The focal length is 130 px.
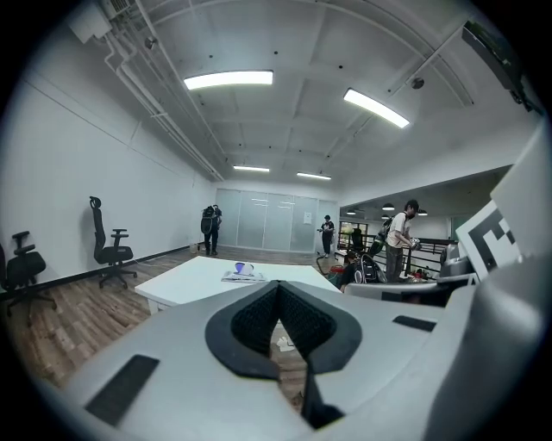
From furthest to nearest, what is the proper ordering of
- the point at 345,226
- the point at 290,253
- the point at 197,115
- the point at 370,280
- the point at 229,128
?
the point at 345,226 > the point at 290,253 > the point at 229,128 > the point at 197,115 > the point at 370,280

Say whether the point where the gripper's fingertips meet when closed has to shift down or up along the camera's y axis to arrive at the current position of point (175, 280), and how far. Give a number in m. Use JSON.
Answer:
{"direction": "down", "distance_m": 0.226}

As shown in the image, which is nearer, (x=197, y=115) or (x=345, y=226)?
(x=197, y=115)

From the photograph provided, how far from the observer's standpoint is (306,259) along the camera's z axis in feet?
13.415

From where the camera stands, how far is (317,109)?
2.408 m

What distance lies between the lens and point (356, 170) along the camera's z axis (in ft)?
13.846

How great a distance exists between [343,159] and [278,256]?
4.192 m

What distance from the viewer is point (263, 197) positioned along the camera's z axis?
16.721 ft

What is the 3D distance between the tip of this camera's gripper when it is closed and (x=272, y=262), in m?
3.559

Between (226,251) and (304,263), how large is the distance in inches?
94.64

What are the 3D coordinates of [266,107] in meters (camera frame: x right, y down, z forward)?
(-0.223, -2.622, 2.461)

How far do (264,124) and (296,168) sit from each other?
8.048ft

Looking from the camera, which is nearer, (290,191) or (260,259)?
(260,259)

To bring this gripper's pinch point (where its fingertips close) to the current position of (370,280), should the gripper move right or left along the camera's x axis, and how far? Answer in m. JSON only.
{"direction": "right", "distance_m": 1.029}

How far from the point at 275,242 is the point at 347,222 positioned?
378.0 cm

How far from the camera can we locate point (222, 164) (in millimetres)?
4726

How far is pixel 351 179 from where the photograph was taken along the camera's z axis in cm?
454.1

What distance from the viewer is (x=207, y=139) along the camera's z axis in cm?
314.1

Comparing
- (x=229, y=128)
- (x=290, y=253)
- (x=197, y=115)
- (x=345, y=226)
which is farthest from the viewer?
(x=345, y=226)

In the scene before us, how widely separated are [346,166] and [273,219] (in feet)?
11.128

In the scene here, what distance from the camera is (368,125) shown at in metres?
2.426

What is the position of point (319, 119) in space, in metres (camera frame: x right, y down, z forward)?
(1.071, -2.520, 2.691)

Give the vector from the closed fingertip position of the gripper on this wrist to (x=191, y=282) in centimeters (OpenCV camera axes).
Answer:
(-39.7, 23.4, 39.5)

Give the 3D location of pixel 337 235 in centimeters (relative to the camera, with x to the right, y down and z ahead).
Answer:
(256.7, 66.2, 516.6)

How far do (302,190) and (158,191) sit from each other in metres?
4.773

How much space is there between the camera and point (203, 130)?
2.919 metres
